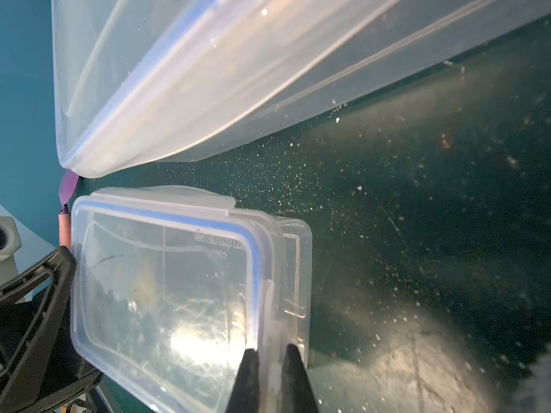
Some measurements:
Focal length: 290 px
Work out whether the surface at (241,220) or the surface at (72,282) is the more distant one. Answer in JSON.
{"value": "surface at (72,282)"}
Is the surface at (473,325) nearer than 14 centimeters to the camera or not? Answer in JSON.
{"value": true}
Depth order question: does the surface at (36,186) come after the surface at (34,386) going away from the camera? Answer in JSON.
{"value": true}
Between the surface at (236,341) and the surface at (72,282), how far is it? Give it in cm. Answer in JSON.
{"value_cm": 11.2}
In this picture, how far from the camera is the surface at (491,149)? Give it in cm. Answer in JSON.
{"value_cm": 9.5}
